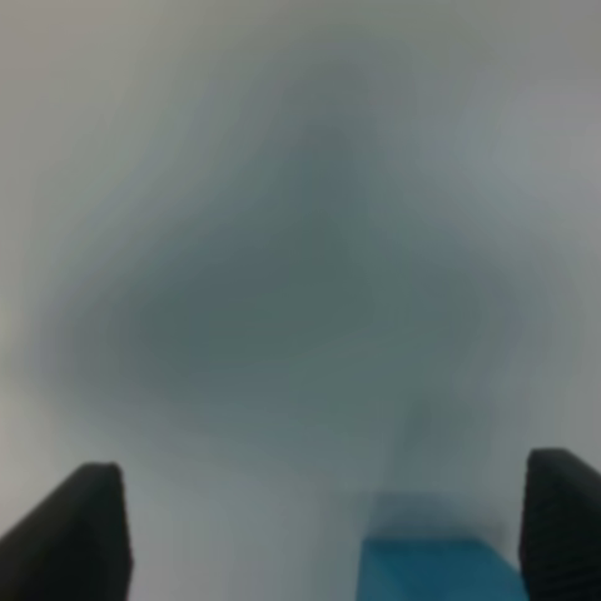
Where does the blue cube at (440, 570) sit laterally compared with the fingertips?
From here, 3.7 centimetres to the right.
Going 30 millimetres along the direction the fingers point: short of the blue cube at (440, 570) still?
Yep.
